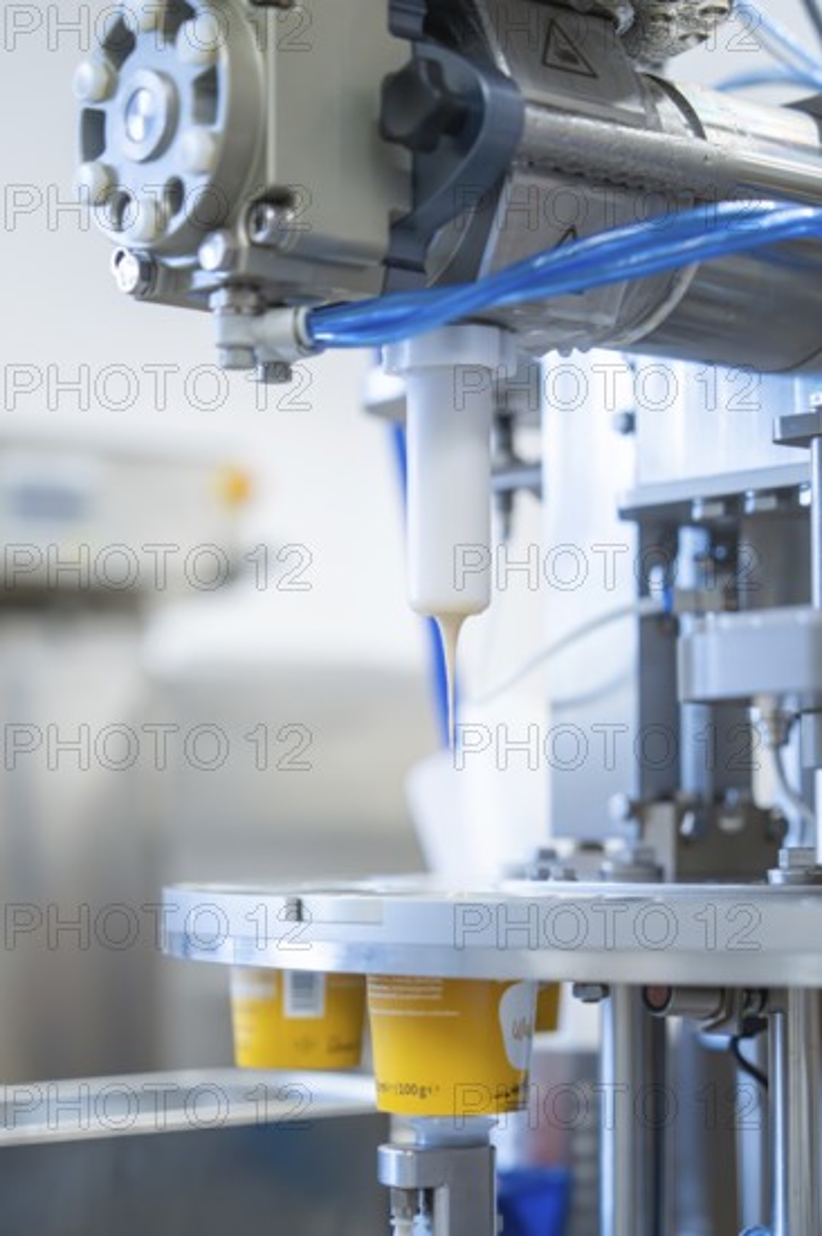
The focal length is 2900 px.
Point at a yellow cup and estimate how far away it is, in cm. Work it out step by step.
Location: (450, 1046)
Endpoints: (373, 1041), (528, 1048)
Apparent size = √((528 - 373)² + (1048 - 1041)²) = 155 px
True size ≈ 6.3 cm
Distance from the camera = focal length · true size / apparent size = 2900 · 6.3 / 155 = 117.9 cm
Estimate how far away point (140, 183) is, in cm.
112.0
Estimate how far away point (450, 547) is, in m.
1.150
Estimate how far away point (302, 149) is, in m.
1.103
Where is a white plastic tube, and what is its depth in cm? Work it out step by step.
Location: (450, 464)
Endpoints: (448, 621), (452, 326)
Apparent size = √((452 - 448)² + (621 - 326)²) = 295 px
True size ≈ 11.7 cm
Distance from the camera = focal length · true size / apparent size = 2900 · 11.7 / 295 = 115.0 cm
